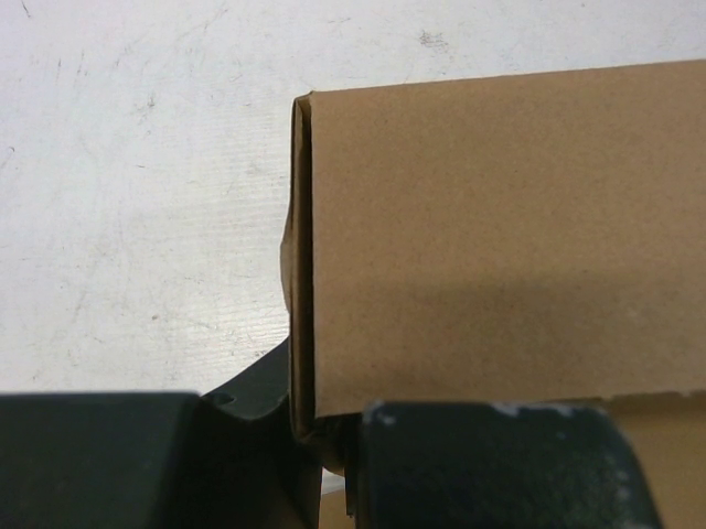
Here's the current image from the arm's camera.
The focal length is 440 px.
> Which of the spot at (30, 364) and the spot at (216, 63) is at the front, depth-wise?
The spot at (30, 364)
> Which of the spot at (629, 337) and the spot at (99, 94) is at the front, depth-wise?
The spot at (629, 337)
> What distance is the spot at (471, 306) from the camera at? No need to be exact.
0.07 m
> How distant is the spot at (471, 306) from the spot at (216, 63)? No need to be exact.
0.29 m
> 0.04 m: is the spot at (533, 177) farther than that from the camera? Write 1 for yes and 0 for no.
1
